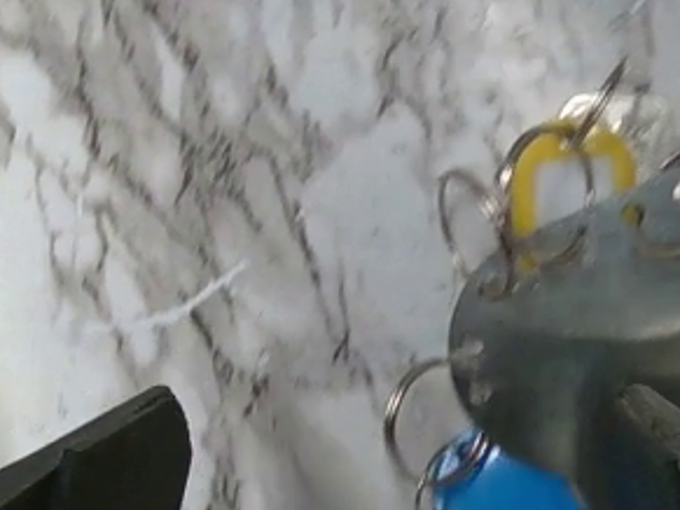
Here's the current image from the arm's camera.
Distance from camera to point column 244, row 134: does it exceed 40 cm?
no
Tell me how far into the scene point column 601, row 438 sits, measured from the camera. Reply in plain English.
That's 15.3 cm.
Estimate the camera's range to point column 375, row 281. Reply in plain English.
Roughly 17.6 cm.
